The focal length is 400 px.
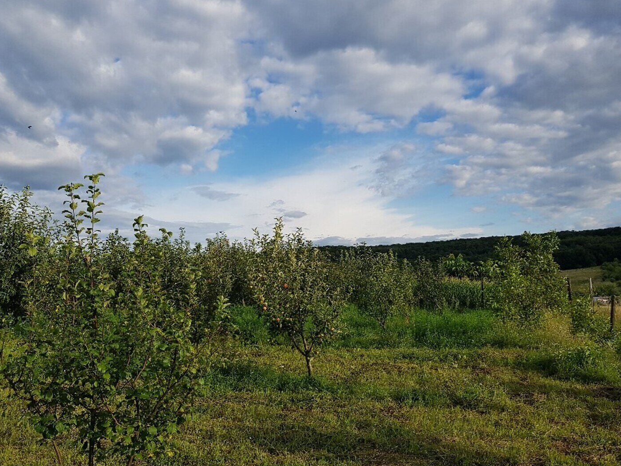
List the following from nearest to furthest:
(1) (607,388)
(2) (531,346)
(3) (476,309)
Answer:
(1) (607,388) → (2) (531,346) → (3) (476,309)

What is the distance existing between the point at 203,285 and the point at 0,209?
8347mm

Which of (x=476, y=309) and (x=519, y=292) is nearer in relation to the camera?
(x=519, y=292)

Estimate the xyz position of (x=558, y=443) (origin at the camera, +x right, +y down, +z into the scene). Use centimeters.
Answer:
(459, 389, 760)

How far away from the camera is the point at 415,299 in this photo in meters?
23.1

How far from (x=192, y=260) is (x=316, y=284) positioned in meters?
4.75

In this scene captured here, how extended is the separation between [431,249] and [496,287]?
42395 mm

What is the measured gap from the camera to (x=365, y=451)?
7.22 meters

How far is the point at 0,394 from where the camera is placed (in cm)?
951

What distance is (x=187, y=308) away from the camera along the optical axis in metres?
5.49

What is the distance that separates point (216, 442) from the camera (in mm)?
7491

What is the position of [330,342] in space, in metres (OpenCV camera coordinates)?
(0.61, 3.34, 12.45)

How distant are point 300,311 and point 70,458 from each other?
5876mm

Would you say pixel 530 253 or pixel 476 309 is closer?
pixel 530 253

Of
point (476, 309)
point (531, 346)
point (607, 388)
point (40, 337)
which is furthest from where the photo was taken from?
point (476, 309)

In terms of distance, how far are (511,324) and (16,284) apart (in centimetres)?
1854

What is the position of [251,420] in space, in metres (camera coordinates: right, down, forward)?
(-1.23, 3.88, 8.45)

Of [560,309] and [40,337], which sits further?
[560,309]

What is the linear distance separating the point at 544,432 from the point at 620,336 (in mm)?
7270

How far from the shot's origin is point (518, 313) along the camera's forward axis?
50.7 ft

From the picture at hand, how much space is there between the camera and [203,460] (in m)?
6.85

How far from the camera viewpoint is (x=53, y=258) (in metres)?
5.84

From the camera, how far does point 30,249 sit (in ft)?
13.0
